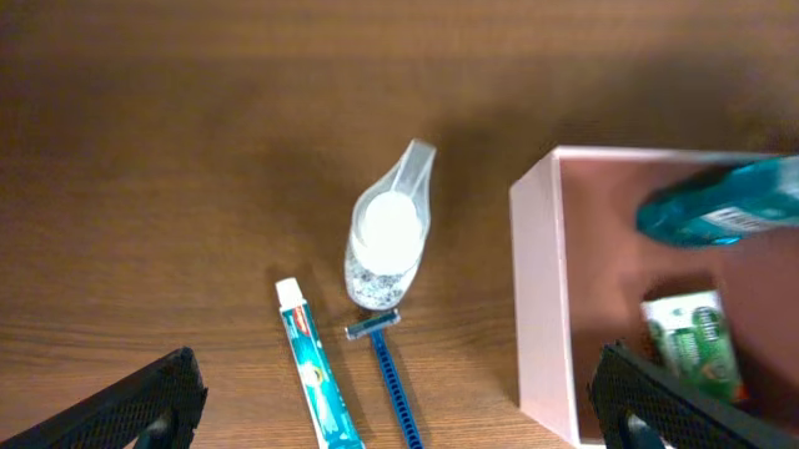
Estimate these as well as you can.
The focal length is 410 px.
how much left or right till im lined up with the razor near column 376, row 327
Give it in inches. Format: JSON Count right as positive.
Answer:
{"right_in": -0.7}
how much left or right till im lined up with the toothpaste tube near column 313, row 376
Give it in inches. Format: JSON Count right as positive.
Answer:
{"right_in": -2.6}
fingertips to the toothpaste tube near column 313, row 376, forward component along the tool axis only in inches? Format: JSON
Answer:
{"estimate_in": 6.3}
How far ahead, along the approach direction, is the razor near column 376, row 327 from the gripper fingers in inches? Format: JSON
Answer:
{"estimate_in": 7.3}
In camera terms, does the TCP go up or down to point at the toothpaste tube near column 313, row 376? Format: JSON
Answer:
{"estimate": "down"}
